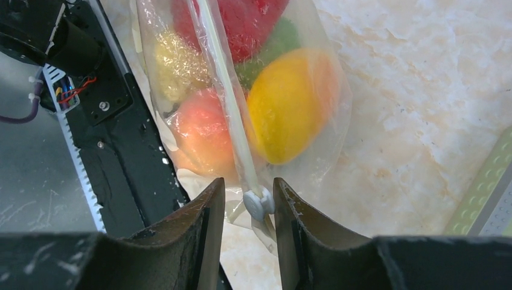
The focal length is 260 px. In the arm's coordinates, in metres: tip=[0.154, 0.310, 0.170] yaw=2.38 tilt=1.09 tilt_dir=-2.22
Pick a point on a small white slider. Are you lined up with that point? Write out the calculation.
Small white slider: pixel (259, 204)
Spot straight below the gripper: (249, 182)
Gap right in the picture ≈ 0.010 m
Gap up in the picture ≈ -0.012 m
Picture right, in the arm's axes = (cos(yaw), sin(yaw)) = (cos(2.38), sin(2.38)) = (-0.724, 0.690)
Picture up, in the arm's axes = (-sin(yaw), cos(yaw)) = (-0.690, -0.724)
Move = gap right × picture right + gap up × picture up = 0.010 × (-0.724, 0.690) + (-0.012) × (-0.690, -0.724) = (0.001, 0.016) m
New position = tip + move = (0.154, 0.310) + (0.001, 0.016) = (0.155, 0.326) m
Length of the move = √(0.001² + 0.016²) = 0.016 m
Lined up (within 0.02 m)? 0.016 < 0.02, so yes
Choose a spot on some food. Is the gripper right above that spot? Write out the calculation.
Food: pixel (287, 111)
Spot straight below the gripper: (249, 182)
Gap right in the picture ≈ 0.022 m
Gap up in the picture ≈ 0.047 m
Picture right, in the arm's axes = (cos(yaw), sin(yaw)) = (cos(2.38), sin(2.38)) = (-0.724, 0.690)
Picture up, in the arm's axes = (-sin(yaw), cos(yaw)) = (-0.690, -0.724)
Move = gap right × picture right + gap up × picture up = 0.022 × (-0.724, 0.690) + 0.047 × (-0.690, -0.724) = (-0.048, -0.019) m
New position = tip + move = (0.154, 0.310) + (-0.048, -0.019) = (0.106, 0.291) m
Length of the move = √((-0.048)² + (-0.019)²) = 0.052 m
Lined up (within 0.02 m)? 0.052 ≥ 0.02, so no
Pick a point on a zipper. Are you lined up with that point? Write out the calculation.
Zipper: pixel (223, 79)
Spot straight below the gripper: (249, 182)
Gap right in the picture ≈ -0.005 m
Gap up in the picture ≈ 0.047 m
Picture right, in the arm's axes = (cos(yaw), sin(yaw)) = (cos(2.38), sin(2.38)) = (-0.724, 0.690)
Picture up, in the arm's axes = (-sin(yaw), cos(yaw)) = (-0.690, -0.724)
Move = gap right × picture right + gap up × picture up = -0.005 × (-0.724, 0.690) + 0.047 × (-0.690, -0.724) = (-0.029, -0.037) m
New position = tip + move = (0.154, 0.310) + (-0.029, -0.037) = (0.125, 0.273) m
Length of the move = √((-0.029)² + (-0.037)²) = 0.047 m
Lined up (within 0.02 m)? 0.047 ≥ 0.02, so no
